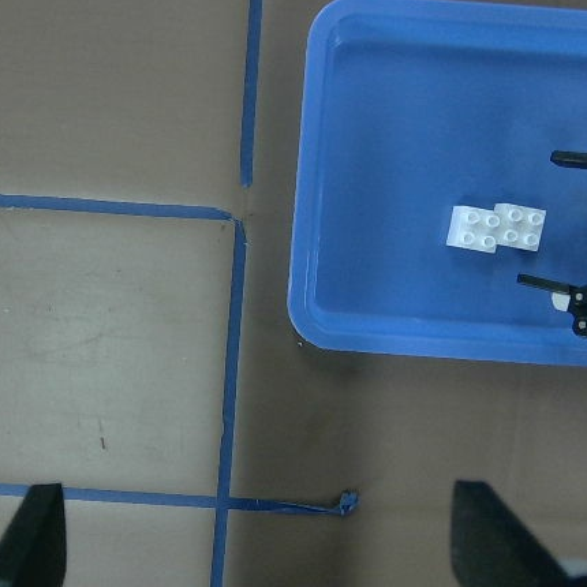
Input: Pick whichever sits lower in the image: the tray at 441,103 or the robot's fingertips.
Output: The robot's fingertips
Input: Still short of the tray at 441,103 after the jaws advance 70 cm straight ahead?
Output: No
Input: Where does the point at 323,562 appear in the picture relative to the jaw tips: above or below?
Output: Below
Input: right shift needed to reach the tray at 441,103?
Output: Yes
